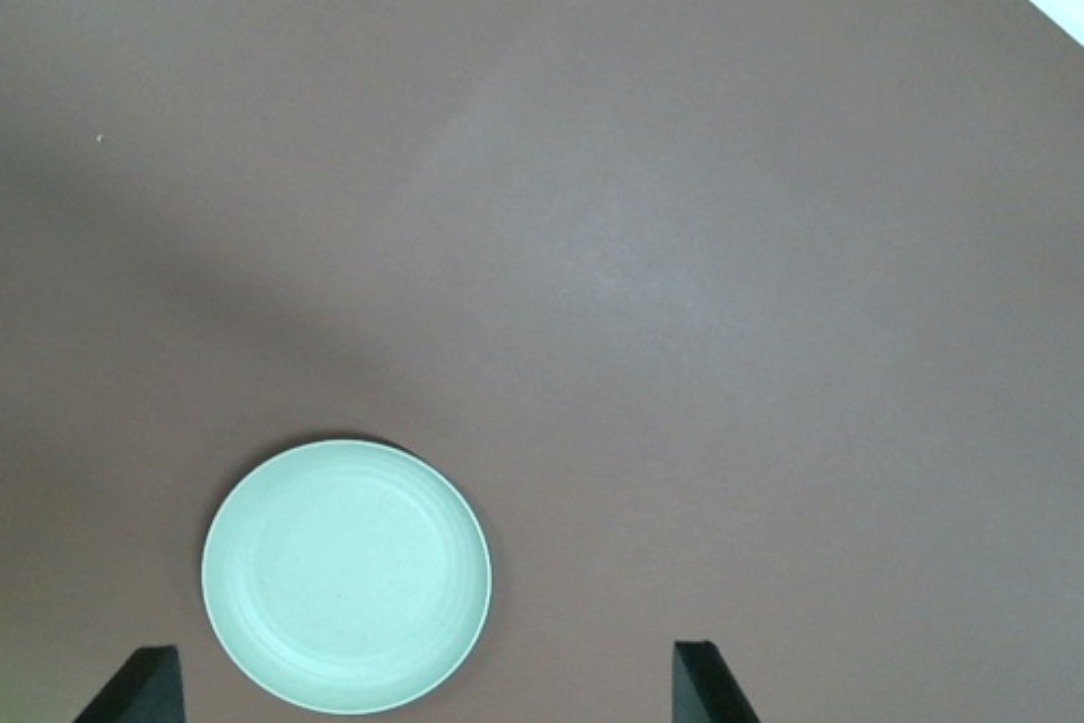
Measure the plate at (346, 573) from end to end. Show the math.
Real size ≈ 22.3 cm
Opposite edges: (202, 577), (490, 577)
Apparent size = 490 - 202 = 288 px
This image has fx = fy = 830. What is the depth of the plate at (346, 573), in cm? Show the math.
Distance = focal length × real size / apparent size = 830 × 22.3 / 288 = 64.3 cm
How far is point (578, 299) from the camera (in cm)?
63.8
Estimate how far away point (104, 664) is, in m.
0.68
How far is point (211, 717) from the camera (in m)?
0.68
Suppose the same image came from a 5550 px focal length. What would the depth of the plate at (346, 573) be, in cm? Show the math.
Distance = focal length × real size / apparent size = 5550 × 22.3 / 288 = 429.7 cm
